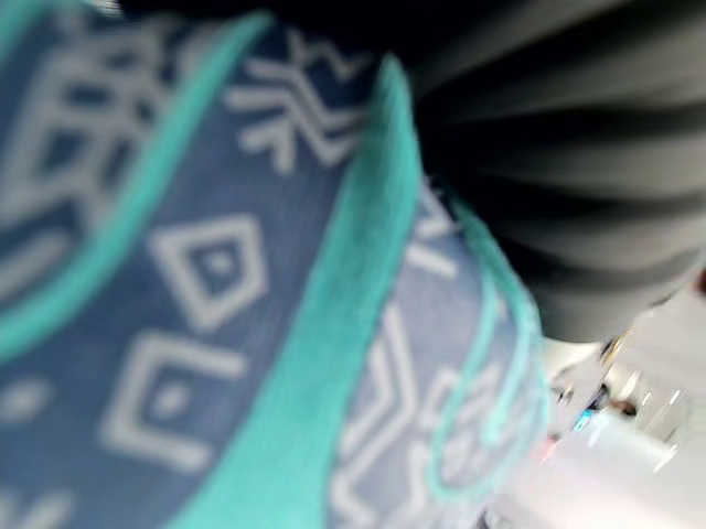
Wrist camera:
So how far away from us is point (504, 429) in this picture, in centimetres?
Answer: 6.4 centimetres
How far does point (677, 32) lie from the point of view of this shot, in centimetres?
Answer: 4.5 centimetres
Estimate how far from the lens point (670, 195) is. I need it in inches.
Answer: 2.4 inches
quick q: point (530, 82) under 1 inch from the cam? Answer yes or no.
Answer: no
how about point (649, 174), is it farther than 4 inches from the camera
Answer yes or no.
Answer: no
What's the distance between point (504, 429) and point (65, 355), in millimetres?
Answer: 68 millimetres
